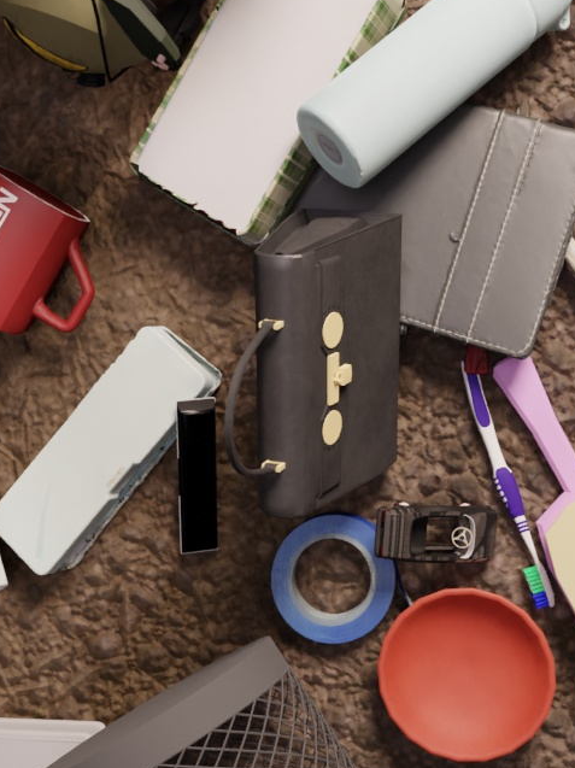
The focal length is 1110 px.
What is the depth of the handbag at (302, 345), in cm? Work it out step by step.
Opposite edges: (315, 212), (306, 516)
True size across the view ≈ 19.0 cm
Size in the image = sqrt((315 - 306)^2 + (516 - 212)^2) = 304 px
Distance from the camera = focal length * true size / size in the image = 1110 * 19.0 / 304 = 69.4 cm
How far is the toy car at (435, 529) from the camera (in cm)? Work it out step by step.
Opposite edges: (375, 531), (493, 534)
True size across the view ≈ 8.2 cm
Size in the image = sqrt((493 - 375)^2 + (534 - 531)^2) = 118 px
Distance from the camera = focal length * true size / size in the image = 1110 * 8.2 / 118 = 77.1 cm
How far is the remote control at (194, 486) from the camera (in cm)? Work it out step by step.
Opposite edges: (196, 398), (199, 553)
True size across the view ≈ 11.2 cm
Size in the image = sqrt((199 - 196)^2 + (553 - 398)^2) = 155 px
Distance from the camera = focal length * true size / size in the image = 1110 * 11.2 / 155 = 80.2 cm
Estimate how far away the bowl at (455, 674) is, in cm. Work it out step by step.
Opposite edges: (378, 674), (555, 674)
True size across the view ≈ 12.6 cm
Size in the image = 555 - 378 = 177 px
Distance from the camera = focal length * true size / size in the image = 1110 * 12.6 / 177 = 79.0 cm
